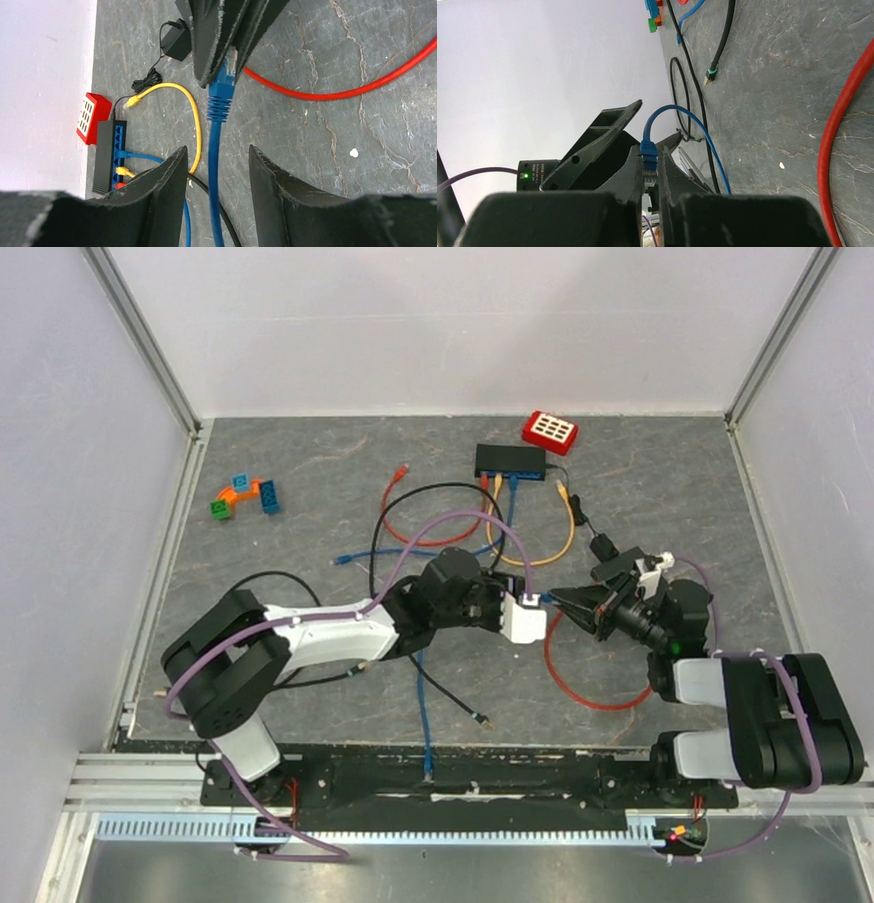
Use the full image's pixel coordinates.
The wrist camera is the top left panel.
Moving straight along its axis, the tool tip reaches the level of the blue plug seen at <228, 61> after 2.8 cm.
